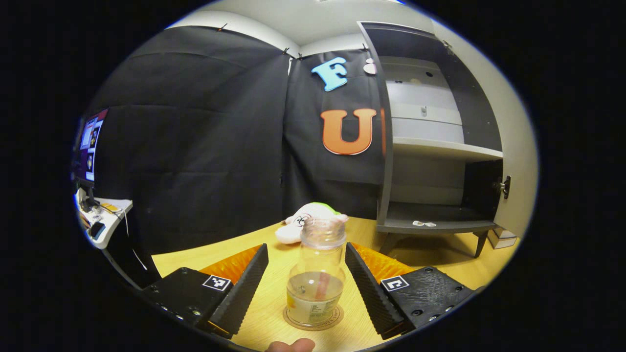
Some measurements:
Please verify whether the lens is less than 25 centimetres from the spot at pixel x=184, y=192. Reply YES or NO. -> NO
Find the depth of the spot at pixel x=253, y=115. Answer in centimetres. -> 80.0 centimetres
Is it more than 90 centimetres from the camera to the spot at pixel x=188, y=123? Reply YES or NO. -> NO
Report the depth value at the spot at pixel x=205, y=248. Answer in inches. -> 13.9 inches
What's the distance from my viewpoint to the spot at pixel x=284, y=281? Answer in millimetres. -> 288 millimetres
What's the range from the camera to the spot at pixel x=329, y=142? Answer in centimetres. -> 85.2 centimetres
